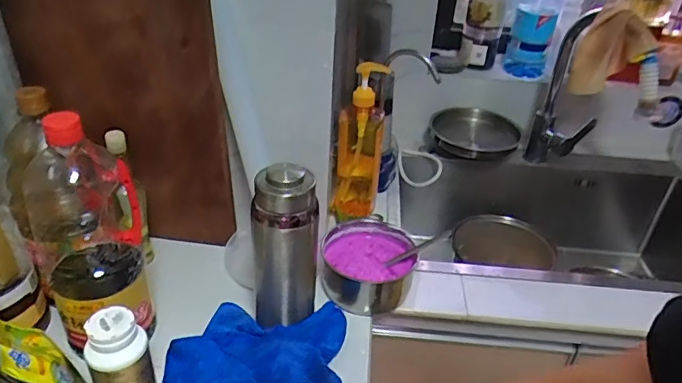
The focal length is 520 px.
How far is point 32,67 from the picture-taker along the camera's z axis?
0.654 meters

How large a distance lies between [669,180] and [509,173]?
1.160ft

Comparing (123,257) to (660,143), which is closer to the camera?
(123,257)

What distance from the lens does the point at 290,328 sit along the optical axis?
65.1 cm

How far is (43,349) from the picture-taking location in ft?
1.843

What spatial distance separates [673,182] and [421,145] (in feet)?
1.805

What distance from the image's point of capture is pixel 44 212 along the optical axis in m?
0.554

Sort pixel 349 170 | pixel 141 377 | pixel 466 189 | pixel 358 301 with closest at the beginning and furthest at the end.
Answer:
pixel 141 377 → pixel 358 301 → pixel 349 170 → pixel 466 189

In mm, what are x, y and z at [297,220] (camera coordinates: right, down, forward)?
(-50, 33, 587)

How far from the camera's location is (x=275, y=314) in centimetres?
66.5

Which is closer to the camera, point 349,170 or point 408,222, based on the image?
point 349,170

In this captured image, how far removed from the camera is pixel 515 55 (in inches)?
47.77

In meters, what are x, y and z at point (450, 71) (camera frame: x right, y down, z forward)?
(0.252, -0.276, 1.191)

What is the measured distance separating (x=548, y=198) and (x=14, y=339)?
3.579 feet

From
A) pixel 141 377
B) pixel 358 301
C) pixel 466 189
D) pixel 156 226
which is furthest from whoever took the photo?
pixel 466 189

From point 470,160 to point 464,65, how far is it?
237mm

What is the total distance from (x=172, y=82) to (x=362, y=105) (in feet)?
1.002

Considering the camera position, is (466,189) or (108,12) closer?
(108,12)

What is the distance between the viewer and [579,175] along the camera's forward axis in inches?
45.81

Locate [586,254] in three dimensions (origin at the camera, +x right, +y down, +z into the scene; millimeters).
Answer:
(585, 150, 1231)

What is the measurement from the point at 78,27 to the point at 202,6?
159 millimetres

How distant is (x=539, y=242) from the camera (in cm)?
118.4

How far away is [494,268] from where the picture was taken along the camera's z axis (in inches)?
32.44
